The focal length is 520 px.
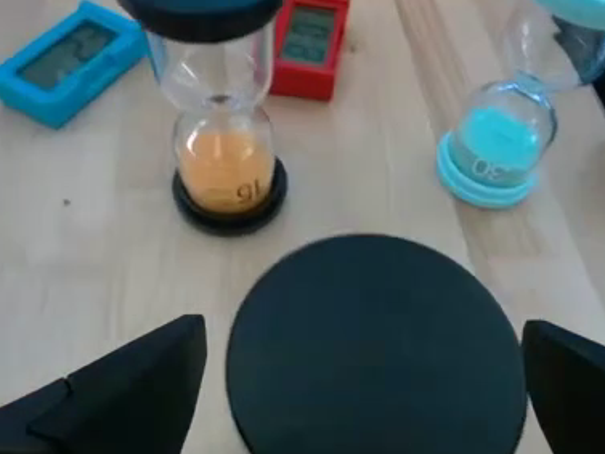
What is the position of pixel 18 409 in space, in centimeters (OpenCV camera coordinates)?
(-3.6, 2.3, 6.5)

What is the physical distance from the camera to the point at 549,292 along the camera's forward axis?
200 mm

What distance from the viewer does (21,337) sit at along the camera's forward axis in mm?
178

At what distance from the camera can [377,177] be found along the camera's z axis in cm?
22.6

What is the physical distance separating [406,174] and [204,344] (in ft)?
0.479

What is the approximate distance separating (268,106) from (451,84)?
0.093m

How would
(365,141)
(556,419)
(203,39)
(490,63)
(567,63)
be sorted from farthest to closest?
(490,63)
(365,141)
(567,63)
(203,39)
(556,419)

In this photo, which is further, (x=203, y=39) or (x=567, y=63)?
(x=567, y=63)

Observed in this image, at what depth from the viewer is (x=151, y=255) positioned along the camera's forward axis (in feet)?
0.652

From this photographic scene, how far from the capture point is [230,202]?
0.196 meters

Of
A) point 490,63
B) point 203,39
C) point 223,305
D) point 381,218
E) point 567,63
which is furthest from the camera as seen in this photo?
point 490,63

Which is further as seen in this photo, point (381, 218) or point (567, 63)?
point (381, 218)

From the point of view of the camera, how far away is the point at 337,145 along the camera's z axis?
0.771 feet

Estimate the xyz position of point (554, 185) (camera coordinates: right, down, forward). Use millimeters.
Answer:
(113, -19, 230)

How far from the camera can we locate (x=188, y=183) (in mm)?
196

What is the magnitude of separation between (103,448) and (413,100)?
0.728 ft

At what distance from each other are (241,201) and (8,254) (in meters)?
0.090

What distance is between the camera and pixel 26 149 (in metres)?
0.223

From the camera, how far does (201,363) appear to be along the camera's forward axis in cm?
10.5

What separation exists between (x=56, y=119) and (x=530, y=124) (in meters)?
0.195

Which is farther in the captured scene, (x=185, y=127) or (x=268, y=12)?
(x=185, y=127)

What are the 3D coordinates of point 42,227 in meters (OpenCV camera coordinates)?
(-0.101, 0.000, 0.203)

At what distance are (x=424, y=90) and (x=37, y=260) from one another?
0.189m
